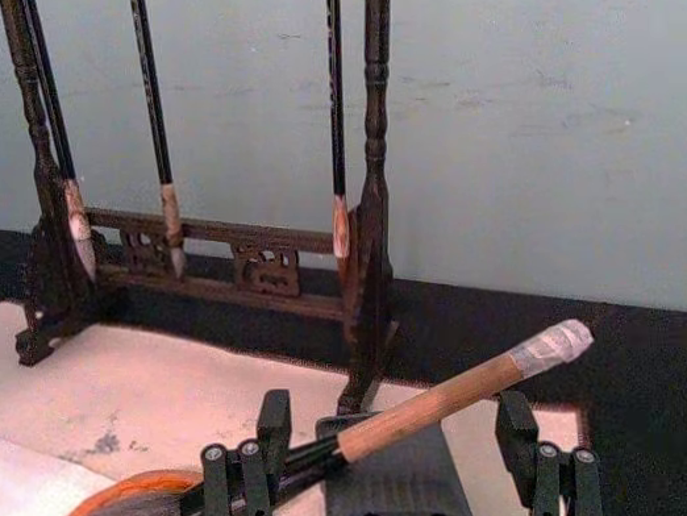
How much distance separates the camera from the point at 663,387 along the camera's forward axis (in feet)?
1.107

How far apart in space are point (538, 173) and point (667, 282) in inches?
5.68

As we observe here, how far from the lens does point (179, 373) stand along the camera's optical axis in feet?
1.254

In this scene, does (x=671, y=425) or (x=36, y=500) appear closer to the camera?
(x=36, y=500)

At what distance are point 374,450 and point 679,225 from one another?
32.9 cm

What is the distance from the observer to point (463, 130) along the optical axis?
42.8 cm

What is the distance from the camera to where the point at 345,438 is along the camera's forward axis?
0.735 ft

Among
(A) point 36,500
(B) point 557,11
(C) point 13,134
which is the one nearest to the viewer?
(A) point 36,500

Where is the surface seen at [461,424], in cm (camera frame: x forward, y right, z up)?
(31.6, 7.2, -10.2)

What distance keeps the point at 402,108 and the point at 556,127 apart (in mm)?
127

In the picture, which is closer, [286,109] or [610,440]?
[610,440]

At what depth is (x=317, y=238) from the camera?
0.321m

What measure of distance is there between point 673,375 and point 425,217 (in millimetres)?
231

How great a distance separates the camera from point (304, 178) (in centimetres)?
50.0

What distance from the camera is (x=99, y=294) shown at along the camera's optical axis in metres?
0.437

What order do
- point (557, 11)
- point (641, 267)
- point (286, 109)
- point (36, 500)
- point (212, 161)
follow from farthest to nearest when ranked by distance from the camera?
1. point (212, 161)
2. point (286, 109)
3. point (641, 267)
4. point (557, 11)
5. point (36, 500)

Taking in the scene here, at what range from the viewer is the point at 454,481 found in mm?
224

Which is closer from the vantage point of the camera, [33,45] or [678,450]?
[678,450]

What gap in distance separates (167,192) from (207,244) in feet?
0.804

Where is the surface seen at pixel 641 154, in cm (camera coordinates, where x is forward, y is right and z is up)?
(38.8, 23.3, 8.1)

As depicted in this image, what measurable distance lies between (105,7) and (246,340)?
35.1 cm

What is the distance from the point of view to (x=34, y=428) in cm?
34.1

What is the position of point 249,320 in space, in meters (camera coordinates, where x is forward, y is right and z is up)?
(0.433, -0.077, -0.051)
